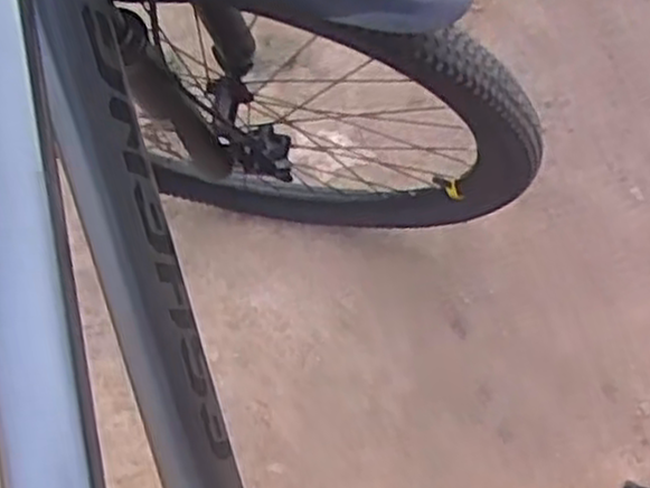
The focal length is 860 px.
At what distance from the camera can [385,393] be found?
1028 mm

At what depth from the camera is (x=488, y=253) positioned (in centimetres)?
113.1

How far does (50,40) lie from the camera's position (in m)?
0.40

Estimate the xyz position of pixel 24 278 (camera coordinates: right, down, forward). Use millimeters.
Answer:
(-119, 14, 352)

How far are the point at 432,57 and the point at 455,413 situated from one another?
0.51 m

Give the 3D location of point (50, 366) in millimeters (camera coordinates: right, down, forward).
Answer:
(-110, 50, 351)

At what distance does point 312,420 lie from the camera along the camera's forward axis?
1.02 metres

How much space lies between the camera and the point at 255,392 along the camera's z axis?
1056mm

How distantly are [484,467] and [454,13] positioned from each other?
0.58m

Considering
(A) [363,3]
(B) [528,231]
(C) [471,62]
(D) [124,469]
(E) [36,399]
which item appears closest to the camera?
(E) [36,399]

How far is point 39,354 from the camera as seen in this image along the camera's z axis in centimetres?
35.0

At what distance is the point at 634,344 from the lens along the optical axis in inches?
41.43

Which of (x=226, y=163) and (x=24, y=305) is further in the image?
(x=226, y=163)

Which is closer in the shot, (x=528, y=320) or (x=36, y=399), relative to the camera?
(x=36, y=399)

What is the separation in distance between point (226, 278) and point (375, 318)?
20.7cm

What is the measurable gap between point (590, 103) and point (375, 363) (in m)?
0.51

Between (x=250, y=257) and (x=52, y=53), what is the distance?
0.78 meters

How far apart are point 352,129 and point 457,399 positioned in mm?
359

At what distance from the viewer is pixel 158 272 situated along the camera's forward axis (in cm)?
46.9

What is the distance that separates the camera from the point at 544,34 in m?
1.31

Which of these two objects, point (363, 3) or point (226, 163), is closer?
point (363, 3)

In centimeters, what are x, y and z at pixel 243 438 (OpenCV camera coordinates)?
(-9.7, 23.1, 102.0)

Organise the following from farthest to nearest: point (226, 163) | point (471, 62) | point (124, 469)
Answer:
point (124, 469) → point (226, 163) → point (471, 62)
